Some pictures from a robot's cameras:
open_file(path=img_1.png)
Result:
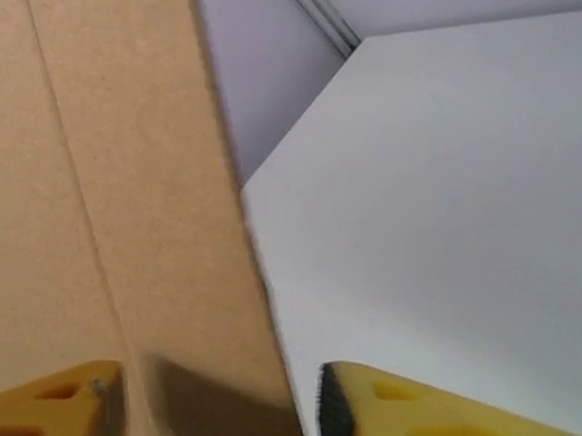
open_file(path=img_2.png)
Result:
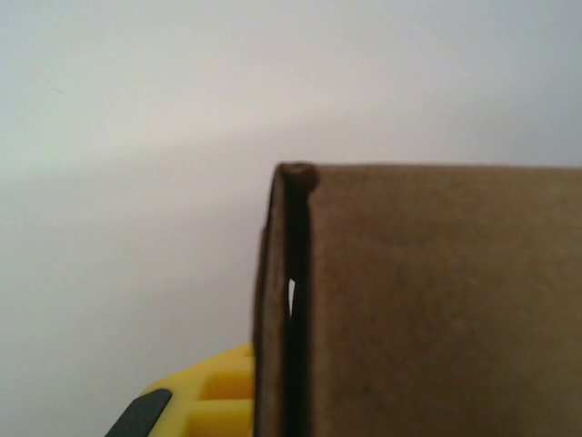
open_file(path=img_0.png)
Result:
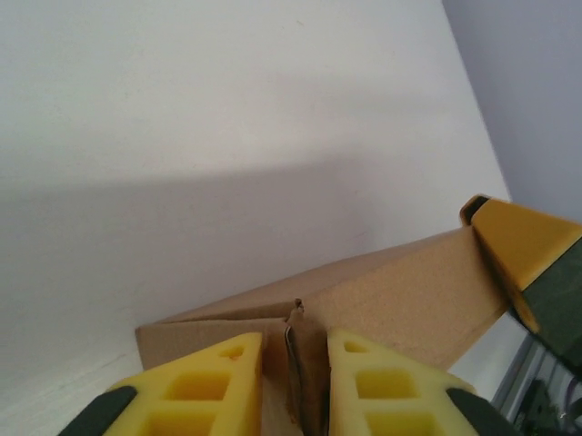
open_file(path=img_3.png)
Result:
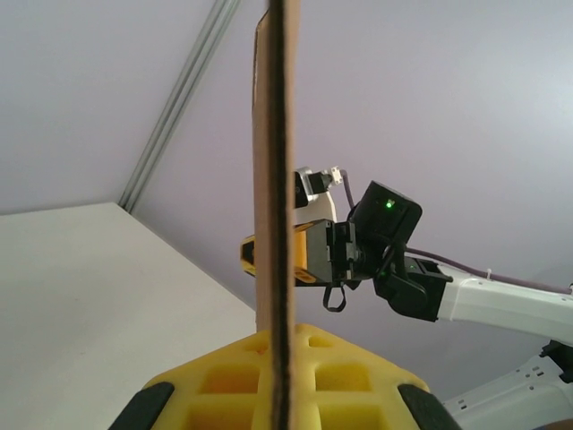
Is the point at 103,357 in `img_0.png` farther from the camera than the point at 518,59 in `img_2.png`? No.
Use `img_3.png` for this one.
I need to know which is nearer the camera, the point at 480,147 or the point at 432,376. The point at 480,147.
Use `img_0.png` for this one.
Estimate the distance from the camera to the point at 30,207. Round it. 14 centimeters.
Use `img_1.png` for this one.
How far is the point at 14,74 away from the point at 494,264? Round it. 43 centimeters.
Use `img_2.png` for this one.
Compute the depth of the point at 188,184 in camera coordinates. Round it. 20 centimeters.
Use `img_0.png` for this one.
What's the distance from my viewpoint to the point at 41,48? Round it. 16 centimeters.
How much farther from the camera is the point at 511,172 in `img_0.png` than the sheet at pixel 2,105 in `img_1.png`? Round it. 46 centimeters.
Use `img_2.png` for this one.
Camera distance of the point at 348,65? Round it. 26 centimeters.
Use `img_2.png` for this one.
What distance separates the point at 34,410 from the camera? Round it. 13 centimeters.
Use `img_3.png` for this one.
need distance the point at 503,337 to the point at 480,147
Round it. 40 centimeters.
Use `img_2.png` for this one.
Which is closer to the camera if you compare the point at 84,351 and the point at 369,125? The point at 84,351.
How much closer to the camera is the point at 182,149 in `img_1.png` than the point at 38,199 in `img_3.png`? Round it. 59 centimeters.
